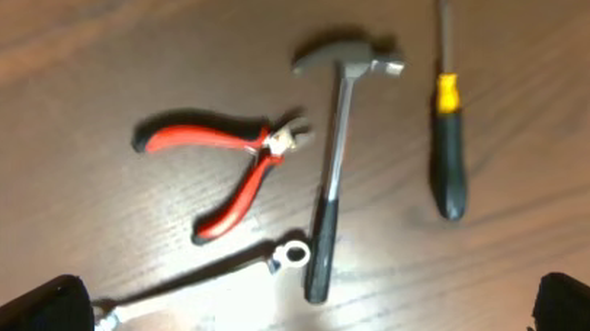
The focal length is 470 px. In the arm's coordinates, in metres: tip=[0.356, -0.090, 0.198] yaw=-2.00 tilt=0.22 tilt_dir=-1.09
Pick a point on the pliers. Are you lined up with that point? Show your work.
Pliers: pixel (268, 142)
Going straight down, the gripper lands at: (261, 111)
Gap right in the image: about 0.004 m
Gap up in the image: about -0.018 m
Image right, in the arm's axes = (cos(yaw), sin(yaw)) = (cos(-2.00), sin(-2.00)) = (-0.416, -0.909)
Image up, in the arm's axes = (-sin(yaw), cos(yaw)) = (0.909, -0.416)
Move = gap right * image right + gap up * image up = 0.004 * (-0.416, -0.909) + (-0.018) * (0.909, -0.416) = (-0.018, 0.004) m
Target = tip + move = (0.356, -0.090) + (-0.018, 0.004) = (0.338, -0.086) m
Distance to move = sqrt((-0.018)^2 + 0.004^2) = 0.018 m
Lined up (within 0.02 m)? 0.018 < 0.02, so yes
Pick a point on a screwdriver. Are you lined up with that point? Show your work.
Screwdriver: pixel (448, 176)
Going straight down, the gripper lands at: (261, 111)
Gap right in the image: about 0.120 m
Gap up in the image: about -0.042 m
Image right, in the arm's axes = (cos(yaw), sin(yaw)) = (cos(-2.00), sin(-2.00)) = (-0.416, -0.909)
Image up, in the arm's axes = (-sin(yaw), cos(yaw)) = (0.909, -0.416)
Move = gap right * image right + gap up * image up = 0.120 * (-0.416, -0.909) + (-0.042) * (0.909, -0.416) = (-0.088, -0.092) m
Target = tip + move = (0.356, -0.090) + (-0.088, -0.092) = (0.268, -0.182) m
Distance to move = sqrt((-0.088)^2 + (-0.092)^2) = 0.127 m
Lined up (within 0.02 m)? 0.127 >= 0.02, so no
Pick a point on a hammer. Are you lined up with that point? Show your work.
Hammer: pixel (355, 55)
Going straight down, the gripper lands at: (261, 111)
Gap right in the image: about 0.055 m
Gap up in the image: about 0.036 m
Image right, in the arm's axes = (cos(yaw), sin(yaw)) = (cos(-2.00), sin(-2.00)) = (-0.416, -0.909)
Image up, in the arm's axes = (-sin(yaw), cos(yaw)) = (0.909, -0.416)
Move = gap right * image right + gap up * image up = 0.055 * (-0.416, -0.909) + 0.036 * (0.909, -0.416) = (0.010, -0.065) m
Target = tip + move = (0.356, -0.090) + (0.010, -0.065) = (0.366, -0.155) m
Distance to move = sqrt(0.010^2 + (-0.065)^2) = 0.066 m
Lined up (within 0.02 m)? 0.066 >= 0.02, so no
